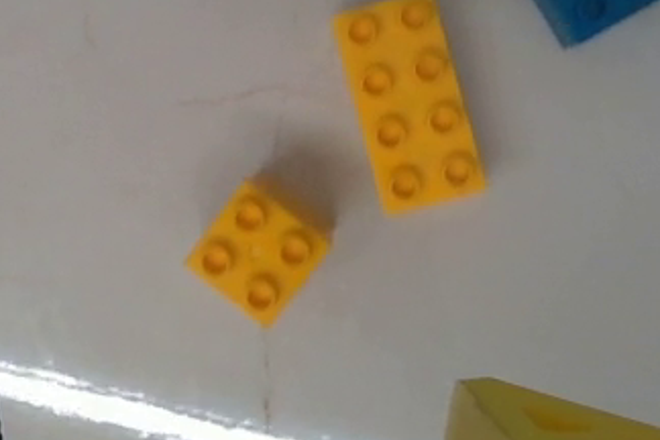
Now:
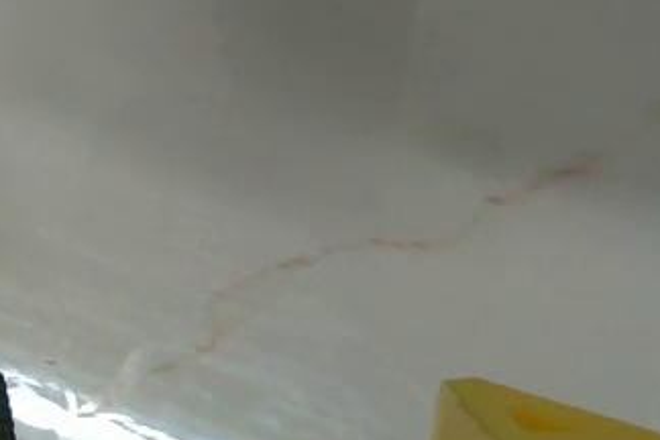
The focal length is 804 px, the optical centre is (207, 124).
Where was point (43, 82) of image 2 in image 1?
out of view
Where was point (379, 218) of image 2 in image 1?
out of view
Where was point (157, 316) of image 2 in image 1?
out of view
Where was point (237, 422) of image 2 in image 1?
out of view
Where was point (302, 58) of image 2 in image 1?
out of view
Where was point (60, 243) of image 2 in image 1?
out of view
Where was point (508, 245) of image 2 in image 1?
out of view
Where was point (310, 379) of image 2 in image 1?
out of view
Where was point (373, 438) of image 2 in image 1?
out of view
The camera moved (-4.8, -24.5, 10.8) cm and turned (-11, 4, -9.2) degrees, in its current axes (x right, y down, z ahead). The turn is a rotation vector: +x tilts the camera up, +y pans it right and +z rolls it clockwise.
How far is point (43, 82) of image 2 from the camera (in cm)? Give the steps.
Same point in image 1: out of view, so can't triangulate
Depth by eye ≈ 13.1 cm
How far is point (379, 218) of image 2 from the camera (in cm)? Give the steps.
Same point in image 1: out of view, so can't triangulate
Depth by eye ≈ 12.7 cm
